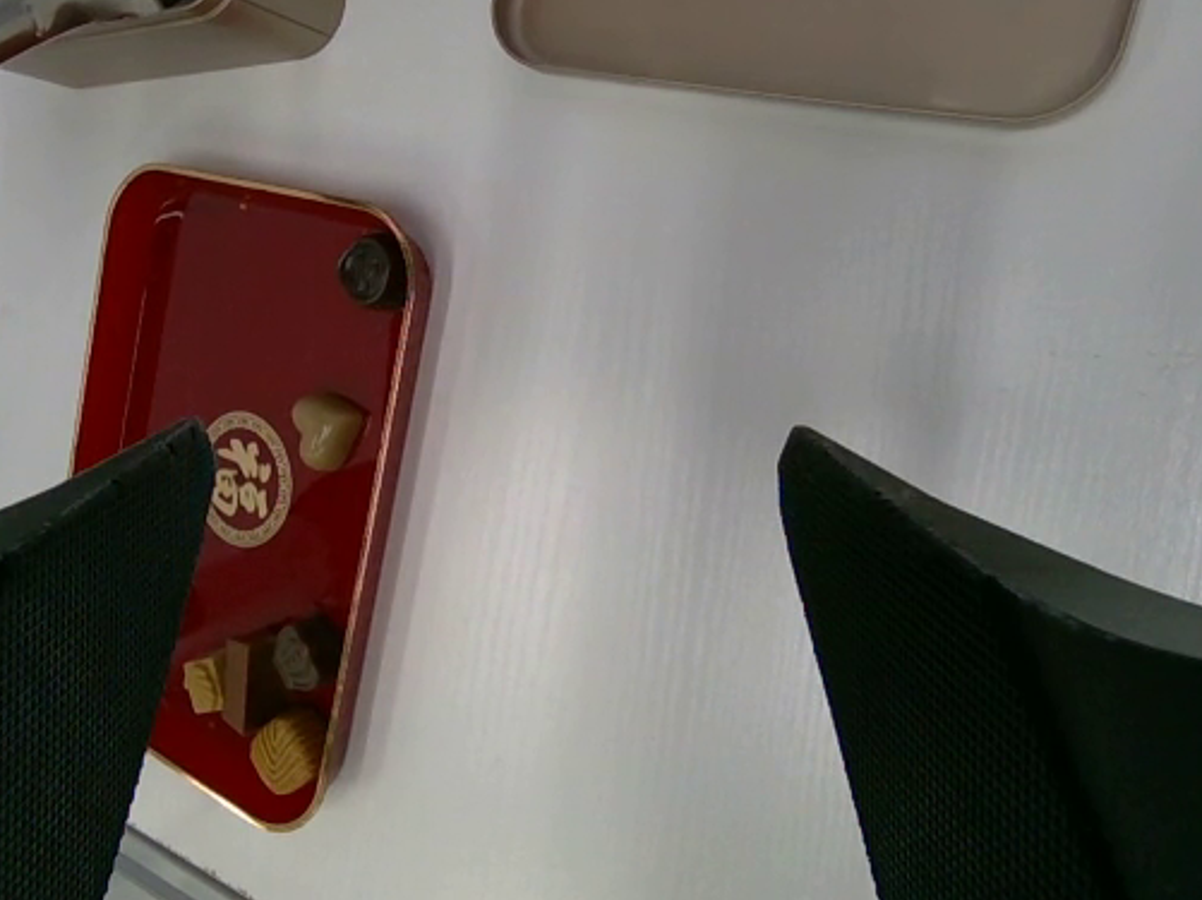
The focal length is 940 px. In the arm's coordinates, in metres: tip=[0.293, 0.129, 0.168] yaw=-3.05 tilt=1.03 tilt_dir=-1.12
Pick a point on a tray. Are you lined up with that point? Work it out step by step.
Tray: at (226, 315)
Spot straight below the gripper: (762, 419)
Offset right in the image ≈ -0.221 m
Offset up in the image ≈ 0.039 m
Image right, in the arm's axes = (cos(yaw), sin(yaw)) = (cos(-3.05), sin(-3.05)) = (-0.996, -0.091)
Image up, in the arm's axes = (-sin(yaw), cos(yaw)) = (0.091, -0.996)
Move = offset right · image right + offset up · image up = -0.221 · (-0.996, -0.091) + 0.039 · (0.091, -0.996) = (0.224, -0.019) m
Target = tip + move = (0.293, 0.129) + (0.224, -0.019) = (0.517, 0.110) m
Length of the move = √(0.224² + (-0.019)²) = 0.225 m
Lined up (within 0.02 m)? 0.225 ≥ 0.02, so no
